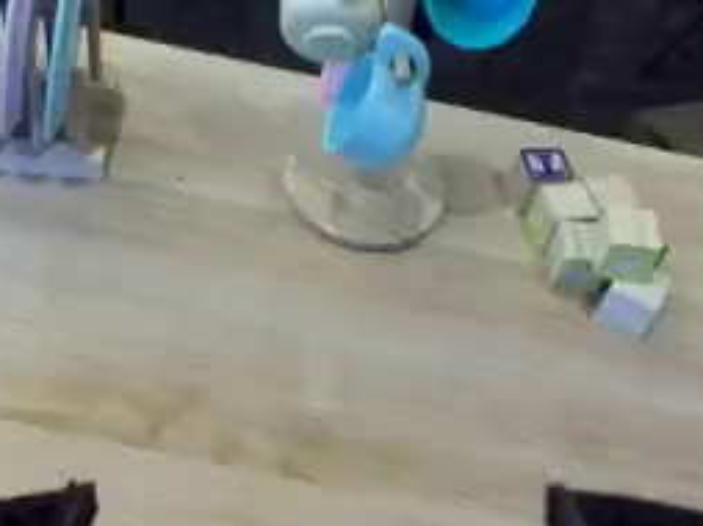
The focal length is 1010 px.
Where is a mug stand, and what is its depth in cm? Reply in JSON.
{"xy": [375, 209], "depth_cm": 61.6}
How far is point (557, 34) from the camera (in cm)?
220.7
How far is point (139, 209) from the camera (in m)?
0.600
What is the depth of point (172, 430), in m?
0.521
